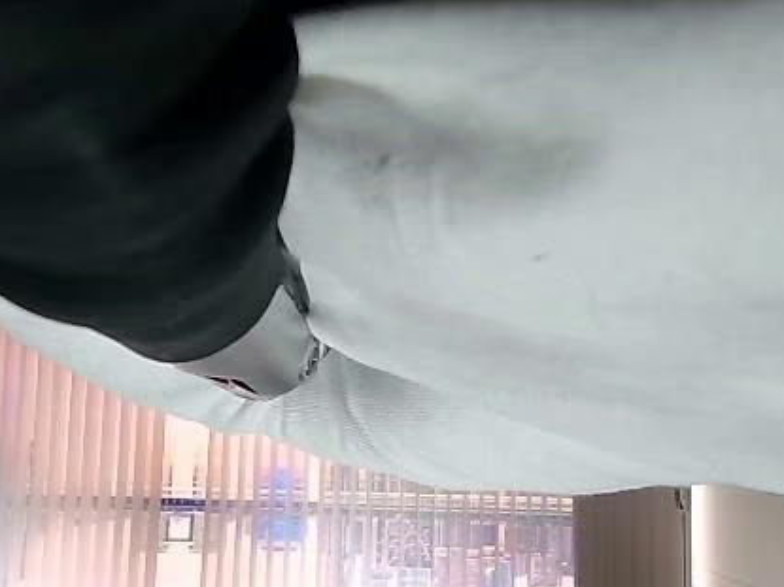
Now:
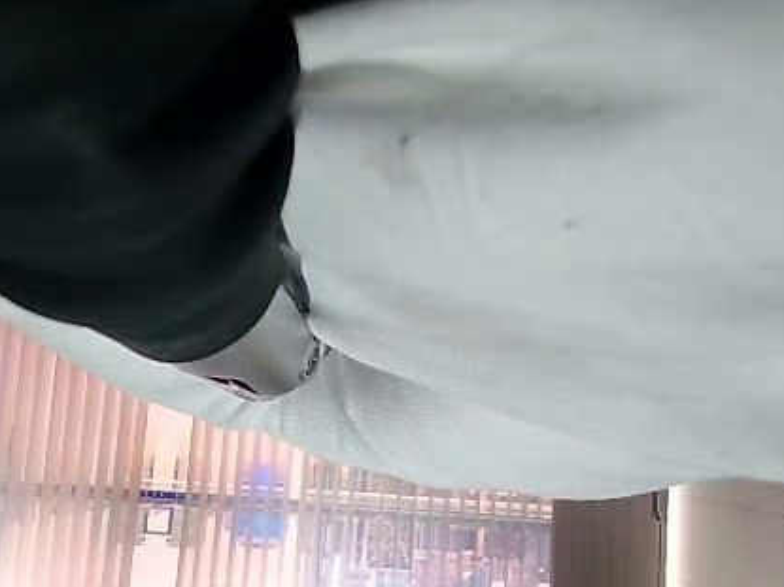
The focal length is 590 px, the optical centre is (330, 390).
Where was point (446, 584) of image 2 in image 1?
[469, 580]
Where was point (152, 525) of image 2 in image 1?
[173, 532]
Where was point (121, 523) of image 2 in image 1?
[143, 532]
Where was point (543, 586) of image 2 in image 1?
[567, 579]
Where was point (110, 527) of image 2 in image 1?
[132, 536]
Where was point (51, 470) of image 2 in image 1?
[73, 482]
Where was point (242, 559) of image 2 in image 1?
[264, 563]
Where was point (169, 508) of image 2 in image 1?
[189, 515]
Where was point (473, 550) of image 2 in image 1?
[494, 545]
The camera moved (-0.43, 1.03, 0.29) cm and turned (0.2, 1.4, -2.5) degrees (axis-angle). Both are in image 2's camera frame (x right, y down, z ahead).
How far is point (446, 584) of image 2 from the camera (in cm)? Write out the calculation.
Same point in image 1: (469, 580)
Lens distortion: small
Corrected for the turn = (469, 580) rotated by (-0.2, -1.4, 2.5) degrees = (446, 587)
Parallax in y = 587 - 584 = 3 px, too small to triangulate
Depth ≈ 174.7 cm
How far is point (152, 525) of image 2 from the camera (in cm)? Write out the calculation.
Same point in image 1: (173, 532)
Lens distortion: small
Corrected for the turn = (173, 532) rotated by (-0.2, -1.4, 2.5) degrees = (151, 528)
Parallax in y = 528 - 525 = 3 px, too small to triangulate
Depth ≈ 182.2 cm
